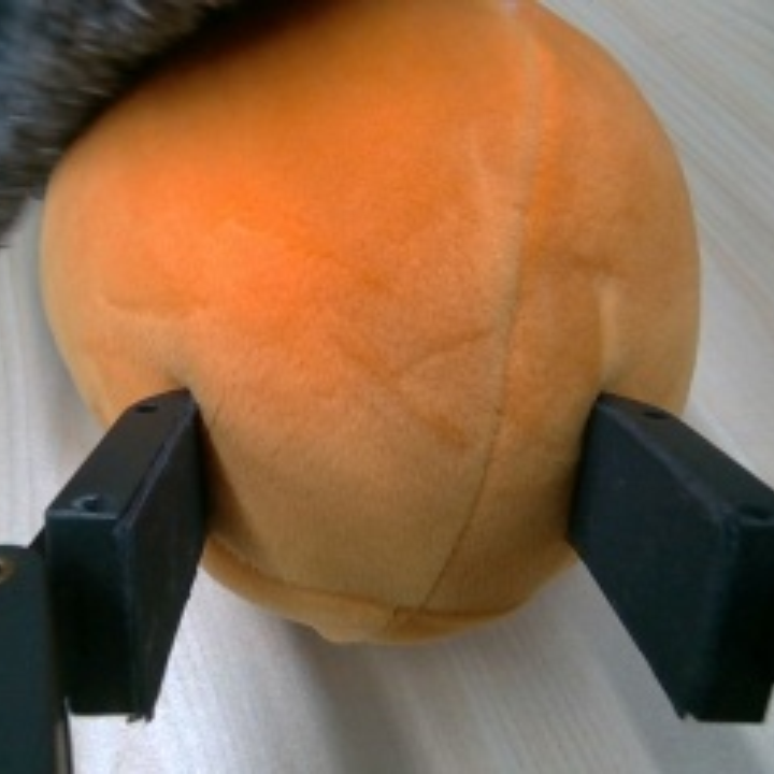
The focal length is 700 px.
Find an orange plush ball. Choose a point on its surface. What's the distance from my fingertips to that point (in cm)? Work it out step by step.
Where the fingertips would meet: pixel (377, 428), depth ≈ 11.2 cm
Orange plush ball: pixel (366, 230), depth ≈ 8.2 cm
Ahead = object depth - fingertip depth = 8.2 - 11.2 = -3.0 cm
Right of the fingertips ≈ -0.4 cm
Down from the fingertips ≈ -2.5 cm
Total distance = sqrt(ahead^2 + right^2 + down^2) = sqrt((-3.0)^2 + (-0.4)^2 + (-2.5)^2) = 3.9 cm
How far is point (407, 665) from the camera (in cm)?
15.3
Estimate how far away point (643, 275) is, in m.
0.091
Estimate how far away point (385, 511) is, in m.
0.086
